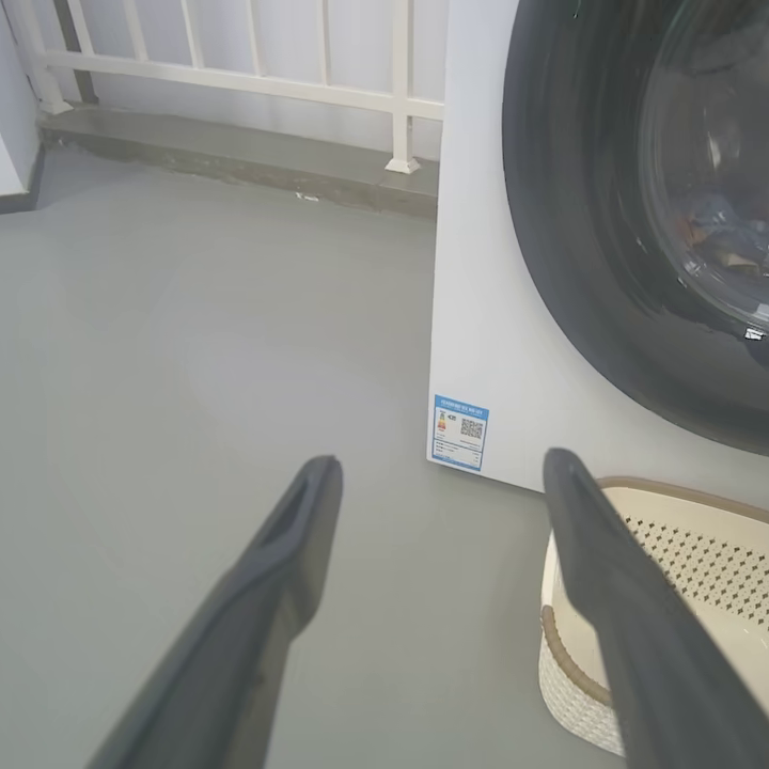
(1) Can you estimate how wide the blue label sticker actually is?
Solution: About 67 mm.
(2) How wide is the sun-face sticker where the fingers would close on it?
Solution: I'd need a view that shows the sun-face sticker, and this one doesn't.
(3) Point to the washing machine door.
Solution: (585, 266)
